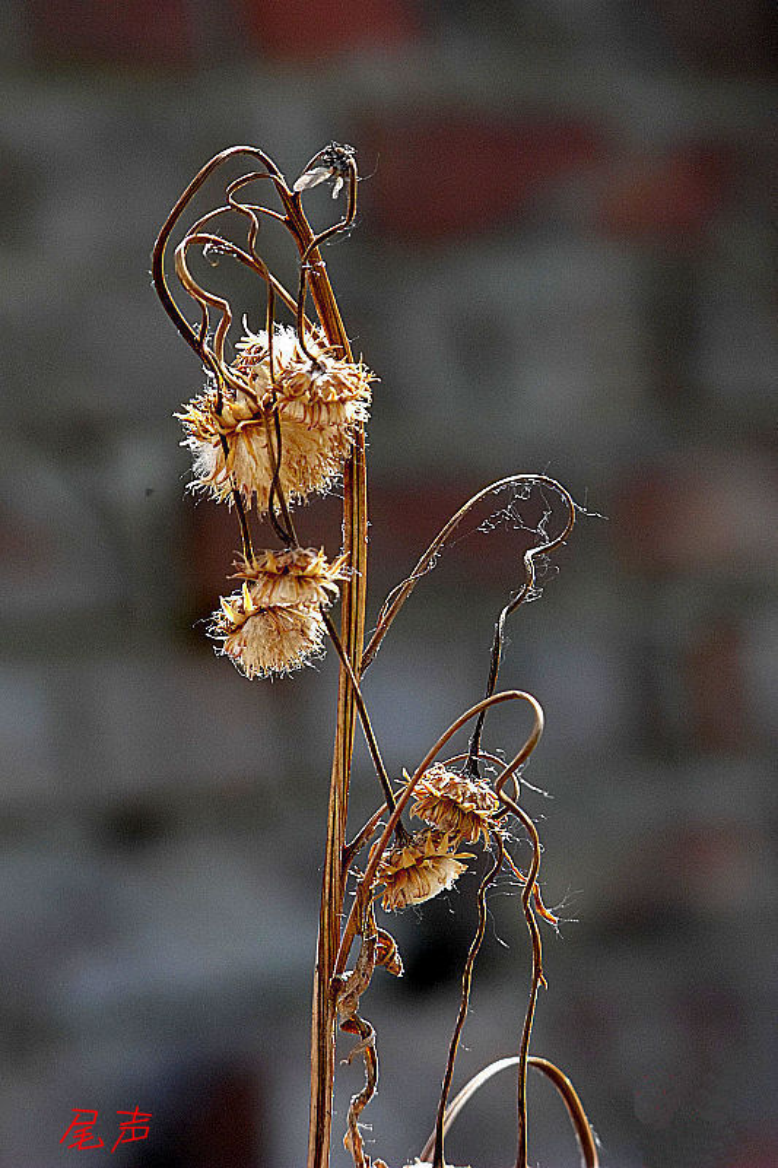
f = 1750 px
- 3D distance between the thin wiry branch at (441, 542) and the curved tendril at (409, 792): 0.039 m
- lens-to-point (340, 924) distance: 0.259 m
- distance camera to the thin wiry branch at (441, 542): 0.266 m
